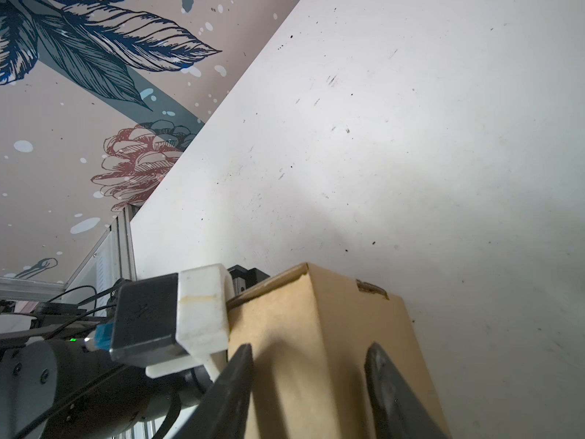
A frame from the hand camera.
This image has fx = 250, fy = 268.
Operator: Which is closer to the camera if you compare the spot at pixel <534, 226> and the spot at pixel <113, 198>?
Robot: spot at pixel <534, 226>
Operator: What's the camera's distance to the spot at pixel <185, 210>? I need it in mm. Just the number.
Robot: 483
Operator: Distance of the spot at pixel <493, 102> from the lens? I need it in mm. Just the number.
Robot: 224
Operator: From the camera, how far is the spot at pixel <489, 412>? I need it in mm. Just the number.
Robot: 166
